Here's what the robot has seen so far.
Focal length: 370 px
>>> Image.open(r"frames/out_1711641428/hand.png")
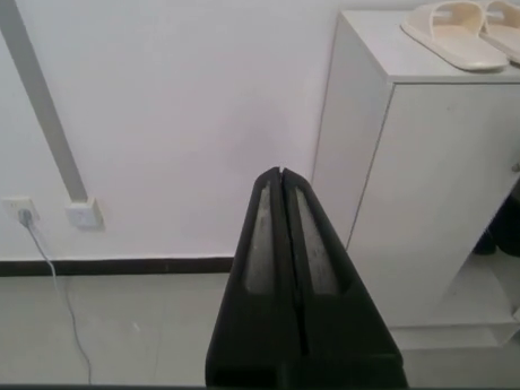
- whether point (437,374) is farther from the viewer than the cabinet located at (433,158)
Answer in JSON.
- {"estimate": true}
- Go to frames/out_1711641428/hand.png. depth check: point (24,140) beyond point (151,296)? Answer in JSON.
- {"estimate": false}
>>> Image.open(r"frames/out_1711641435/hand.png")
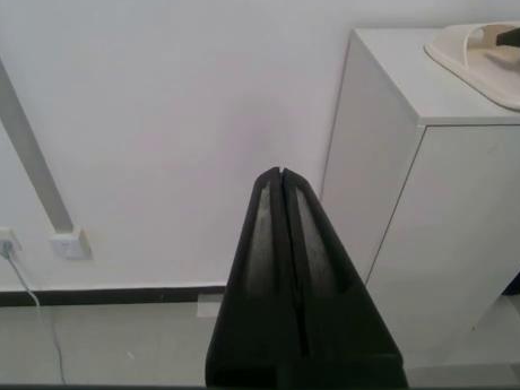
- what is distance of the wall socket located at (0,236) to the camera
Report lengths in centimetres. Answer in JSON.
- {"estimate_cm": 93.7}
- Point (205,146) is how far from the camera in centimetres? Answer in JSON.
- {"estimate_cm": 79.4}
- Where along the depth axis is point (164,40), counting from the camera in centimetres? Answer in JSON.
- {"estimate_cm": 64.2}
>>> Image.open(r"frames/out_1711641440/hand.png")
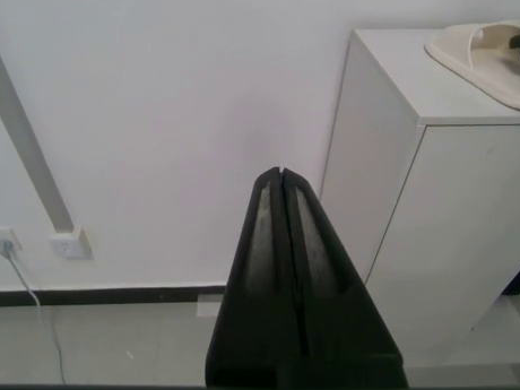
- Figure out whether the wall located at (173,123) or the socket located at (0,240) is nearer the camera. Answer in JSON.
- {"estimate": "wall"}
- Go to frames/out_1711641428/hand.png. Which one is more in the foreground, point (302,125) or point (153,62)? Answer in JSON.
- {"estimate": "point (153,62)"}
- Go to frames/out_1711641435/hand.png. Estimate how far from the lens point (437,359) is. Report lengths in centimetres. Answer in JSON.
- {"estimate_cm": 91.1}
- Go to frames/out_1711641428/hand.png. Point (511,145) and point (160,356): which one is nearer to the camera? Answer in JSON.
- {"estimate": "point (511,145)"}
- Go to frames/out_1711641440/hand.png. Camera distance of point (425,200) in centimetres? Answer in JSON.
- {"estimate_cm": 49.7}
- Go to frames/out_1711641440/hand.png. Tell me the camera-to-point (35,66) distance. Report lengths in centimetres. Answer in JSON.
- {"estimate_cm": 65.6}
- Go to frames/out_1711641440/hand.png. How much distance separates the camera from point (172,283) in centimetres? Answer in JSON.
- {"estimate_cm": 113.0}
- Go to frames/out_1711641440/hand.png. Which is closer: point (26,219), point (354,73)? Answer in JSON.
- {"estimate": "point (354,73)"}
